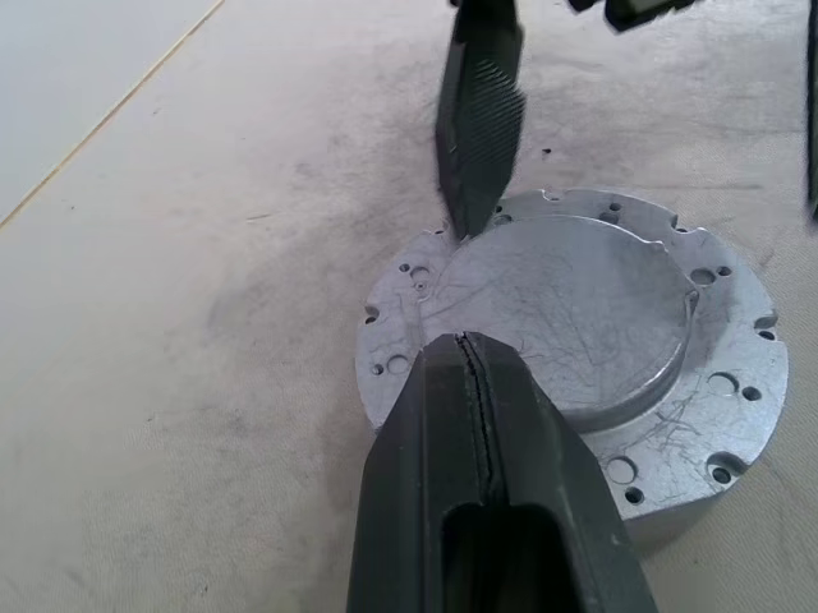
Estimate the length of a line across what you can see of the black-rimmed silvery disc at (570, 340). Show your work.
Physical size ≈ 10.1 cm
Endpoints: (391, 262), (774, 429)
Apparent size = sqrt((774 - 391)^2 + (429 - 262)^2) = 418 px
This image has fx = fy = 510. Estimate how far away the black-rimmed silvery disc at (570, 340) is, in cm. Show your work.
Depth = focal length * physical size / apparent size = 510 * 10.1 / 418 = 12.3 cm
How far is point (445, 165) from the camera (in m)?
0.127
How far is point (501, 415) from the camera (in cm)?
6.5
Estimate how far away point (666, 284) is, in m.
0.117
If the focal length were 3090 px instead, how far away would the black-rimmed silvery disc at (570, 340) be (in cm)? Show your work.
Depth = focal length * physical size / apparent size = 3090 * 10.1 / 418 = 74.7 cm
